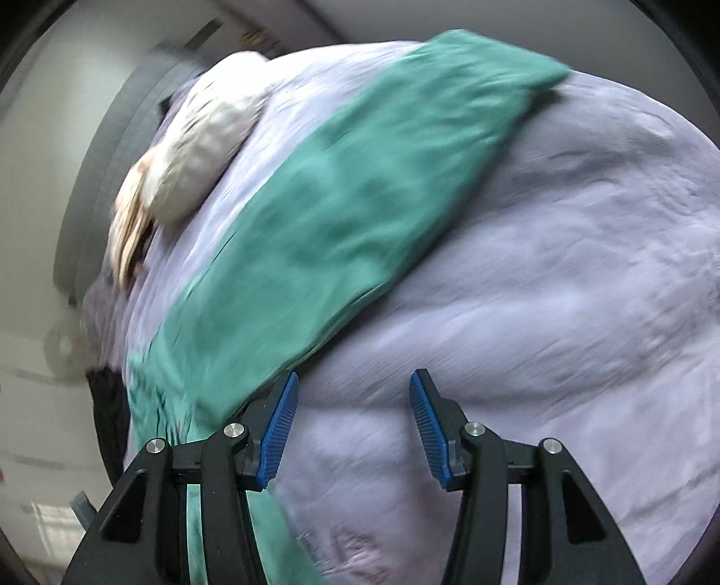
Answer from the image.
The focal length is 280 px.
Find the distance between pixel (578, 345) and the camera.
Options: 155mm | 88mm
88mm

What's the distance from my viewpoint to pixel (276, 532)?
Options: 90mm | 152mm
152mm

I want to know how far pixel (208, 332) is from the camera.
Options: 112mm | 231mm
231mm

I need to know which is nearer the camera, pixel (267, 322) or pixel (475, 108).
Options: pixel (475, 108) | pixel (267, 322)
pixel (475, 108)

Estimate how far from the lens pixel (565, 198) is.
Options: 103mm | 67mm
103mm

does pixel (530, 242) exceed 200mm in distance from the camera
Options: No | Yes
No

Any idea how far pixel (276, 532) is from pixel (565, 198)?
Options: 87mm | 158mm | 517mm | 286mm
286mm

